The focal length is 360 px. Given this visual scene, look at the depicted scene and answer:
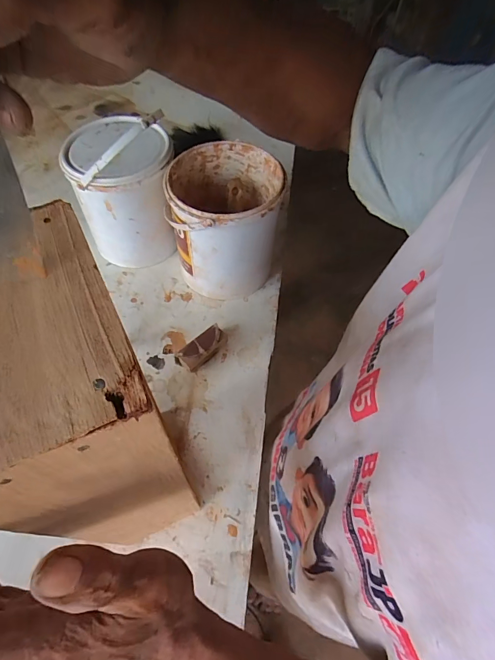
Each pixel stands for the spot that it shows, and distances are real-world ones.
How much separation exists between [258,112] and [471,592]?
313 millimetres

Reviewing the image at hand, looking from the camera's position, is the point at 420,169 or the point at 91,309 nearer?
the point at 91,309

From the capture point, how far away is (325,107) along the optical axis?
0.963 feet

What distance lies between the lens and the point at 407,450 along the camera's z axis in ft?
0.66

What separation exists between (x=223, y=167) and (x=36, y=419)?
22.80 inches

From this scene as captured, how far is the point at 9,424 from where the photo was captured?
13.9cm

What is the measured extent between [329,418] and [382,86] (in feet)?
0.89

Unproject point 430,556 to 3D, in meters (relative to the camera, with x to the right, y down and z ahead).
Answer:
(0.085, 0.107, 0.178)

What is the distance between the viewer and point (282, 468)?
1.433 feet

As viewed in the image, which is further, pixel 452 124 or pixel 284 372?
pixel 284 372

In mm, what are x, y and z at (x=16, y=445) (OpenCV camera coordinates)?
(-92, 46, 135)

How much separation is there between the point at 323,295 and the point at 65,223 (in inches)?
64.39

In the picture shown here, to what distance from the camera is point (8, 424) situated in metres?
0.14

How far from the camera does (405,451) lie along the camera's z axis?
203 mm

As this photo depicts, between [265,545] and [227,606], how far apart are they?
178 mm

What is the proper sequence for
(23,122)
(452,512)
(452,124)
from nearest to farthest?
(23,122) < (452,512) < (452,124)

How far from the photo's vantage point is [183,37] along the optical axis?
184 millimetres

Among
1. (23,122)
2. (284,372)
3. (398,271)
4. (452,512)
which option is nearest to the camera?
(23,122)

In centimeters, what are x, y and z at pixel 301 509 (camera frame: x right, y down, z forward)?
(5.3, 18.7, 37.9)

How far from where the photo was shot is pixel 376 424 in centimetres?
24.4

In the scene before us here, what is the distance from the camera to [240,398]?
0.56 metres

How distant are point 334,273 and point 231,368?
1290mm

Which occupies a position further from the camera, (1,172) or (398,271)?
(398,271)
